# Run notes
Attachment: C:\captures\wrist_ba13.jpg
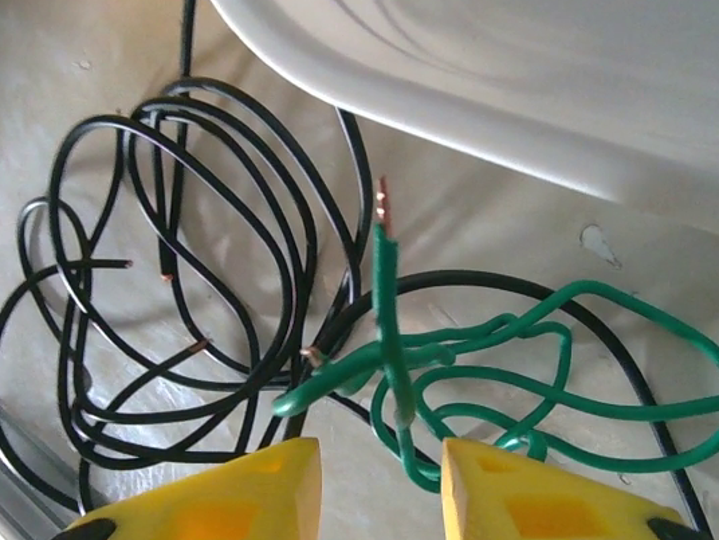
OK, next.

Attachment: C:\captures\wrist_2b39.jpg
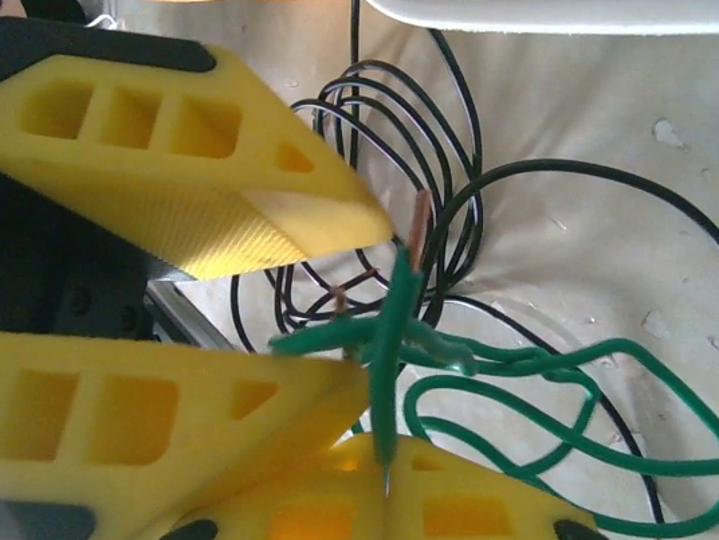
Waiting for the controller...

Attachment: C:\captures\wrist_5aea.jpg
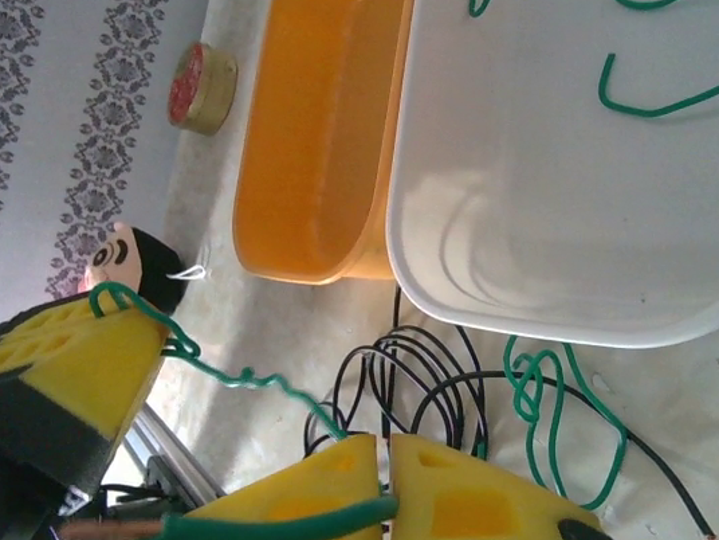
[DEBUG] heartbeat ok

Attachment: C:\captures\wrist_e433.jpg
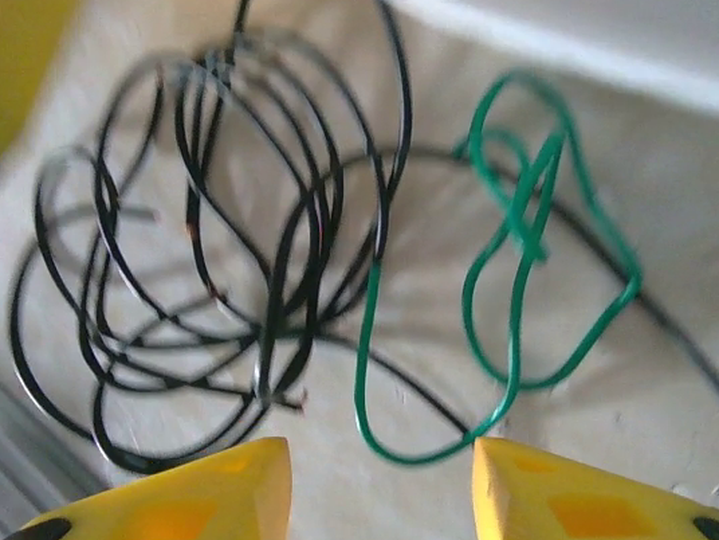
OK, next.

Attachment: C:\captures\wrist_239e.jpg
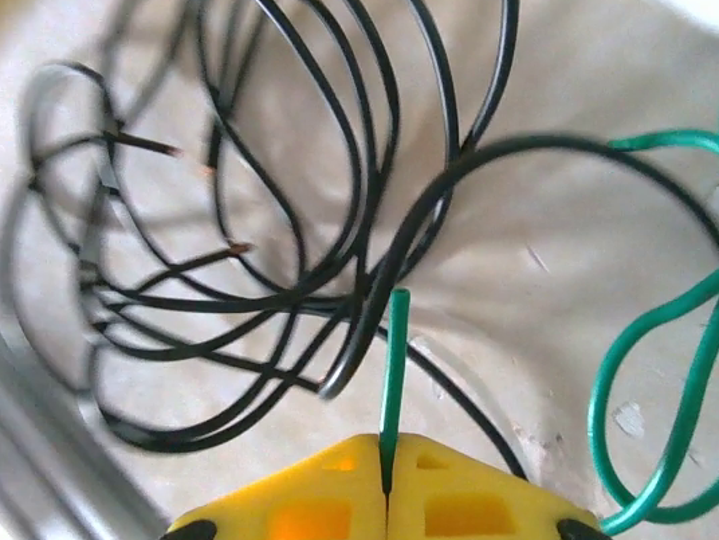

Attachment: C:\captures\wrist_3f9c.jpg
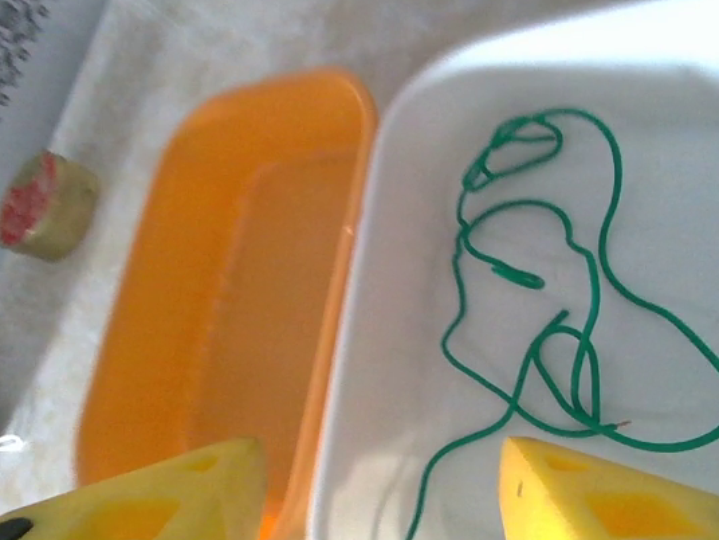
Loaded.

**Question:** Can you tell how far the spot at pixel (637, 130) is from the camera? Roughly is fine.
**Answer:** 23cm

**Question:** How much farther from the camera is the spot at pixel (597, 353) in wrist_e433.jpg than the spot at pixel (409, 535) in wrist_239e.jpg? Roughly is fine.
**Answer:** 8cm

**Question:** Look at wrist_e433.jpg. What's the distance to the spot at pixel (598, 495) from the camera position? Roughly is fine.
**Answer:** 7cm

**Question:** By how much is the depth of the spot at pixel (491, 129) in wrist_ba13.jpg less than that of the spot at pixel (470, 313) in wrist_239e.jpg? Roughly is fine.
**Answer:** 7cm

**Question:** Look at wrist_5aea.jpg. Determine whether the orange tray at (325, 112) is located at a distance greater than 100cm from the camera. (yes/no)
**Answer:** no

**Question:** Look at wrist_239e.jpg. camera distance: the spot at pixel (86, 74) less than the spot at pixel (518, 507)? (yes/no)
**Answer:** no

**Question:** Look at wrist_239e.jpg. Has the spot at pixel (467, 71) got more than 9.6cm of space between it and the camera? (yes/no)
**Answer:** yes

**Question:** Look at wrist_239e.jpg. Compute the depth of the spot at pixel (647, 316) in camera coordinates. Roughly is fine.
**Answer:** 12cm

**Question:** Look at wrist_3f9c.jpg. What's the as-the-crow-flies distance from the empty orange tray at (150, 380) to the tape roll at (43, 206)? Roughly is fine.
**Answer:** 24cm

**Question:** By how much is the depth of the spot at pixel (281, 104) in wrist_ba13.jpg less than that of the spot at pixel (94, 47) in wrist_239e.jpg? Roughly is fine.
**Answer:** 3cm

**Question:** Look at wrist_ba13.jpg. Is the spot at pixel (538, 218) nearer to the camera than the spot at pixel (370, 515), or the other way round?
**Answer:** the spot at pixel (538, 218)

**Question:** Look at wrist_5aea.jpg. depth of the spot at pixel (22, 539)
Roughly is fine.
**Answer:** 19cm

